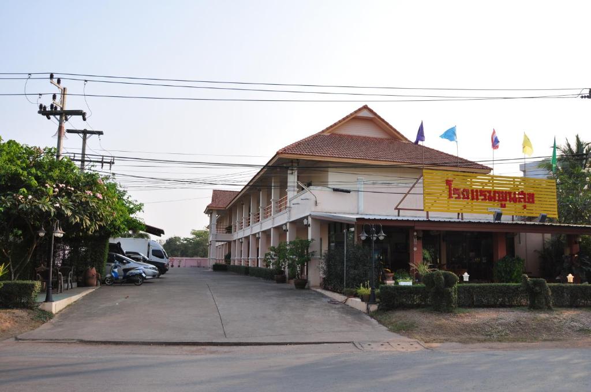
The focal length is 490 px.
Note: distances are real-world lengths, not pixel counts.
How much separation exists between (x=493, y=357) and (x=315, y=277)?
1337 cm

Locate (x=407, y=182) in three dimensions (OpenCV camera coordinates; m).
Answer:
(5.87, -0.71, 25.58)

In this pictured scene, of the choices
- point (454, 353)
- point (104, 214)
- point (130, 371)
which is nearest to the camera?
point (130, 371)

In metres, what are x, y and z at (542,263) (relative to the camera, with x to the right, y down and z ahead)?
(11.92, 3.24, 23.47)

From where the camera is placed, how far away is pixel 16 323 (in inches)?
508

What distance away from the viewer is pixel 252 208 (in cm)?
3816

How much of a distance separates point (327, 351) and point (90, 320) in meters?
7.35

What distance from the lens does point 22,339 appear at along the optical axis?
37.6ft

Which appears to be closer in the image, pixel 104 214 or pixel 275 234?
pixel 104 214

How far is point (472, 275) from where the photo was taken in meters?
22.4

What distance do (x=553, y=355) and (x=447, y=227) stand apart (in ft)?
31.9

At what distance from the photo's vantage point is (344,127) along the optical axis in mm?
28422

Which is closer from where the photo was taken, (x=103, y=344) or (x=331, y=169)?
(x=103, y=344)

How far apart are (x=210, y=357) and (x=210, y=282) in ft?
57.5

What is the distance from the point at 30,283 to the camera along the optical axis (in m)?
14.1

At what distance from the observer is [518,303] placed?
598 inches

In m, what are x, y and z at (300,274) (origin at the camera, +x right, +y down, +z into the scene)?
(0.26, 3.78, 23.52)

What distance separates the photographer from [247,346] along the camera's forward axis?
11352 millimetres

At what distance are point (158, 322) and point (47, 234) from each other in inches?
290

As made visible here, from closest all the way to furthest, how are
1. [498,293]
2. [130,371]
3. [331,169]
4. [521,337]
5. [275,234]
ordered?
1. [130,371]
2. [521,337]
3. [498,293]
4. [331,169]
5. [275,234]

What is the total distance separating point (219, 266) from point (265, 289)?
29.4 m

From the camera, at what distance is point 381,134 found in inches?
1153

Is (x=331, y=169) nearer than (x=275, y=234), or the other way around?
(x=331, y=169)
